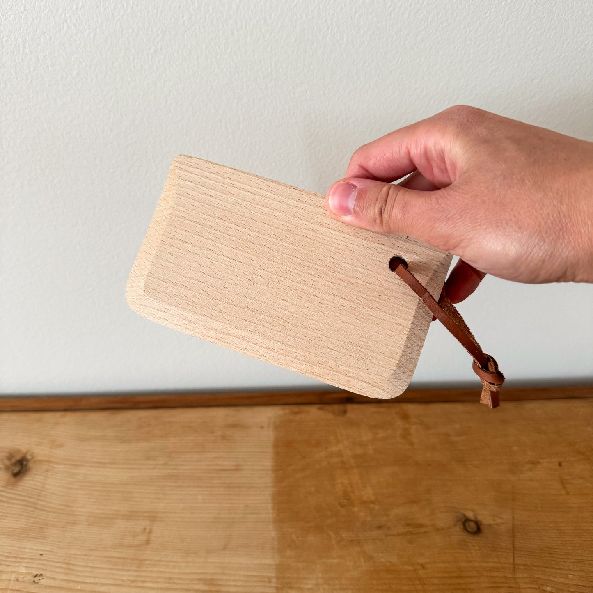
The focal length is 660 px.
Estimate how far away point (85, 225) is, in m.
0.34
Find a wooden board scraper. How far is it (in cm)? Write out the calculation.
Position in the image: (282, 279)
Endpoints: (150, 225), (425, 336)
Size in the image = √((425 − 150)² + (336 − 225)²) = 297 px
Physical size ≈ 12.5 cm
Depth = focal length × physical size ÷ size in the image = 660 × 12.5 ÷ 297 = 27.8 cm
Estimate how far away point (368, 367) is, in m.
0.28
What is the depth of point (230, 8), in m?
0.28
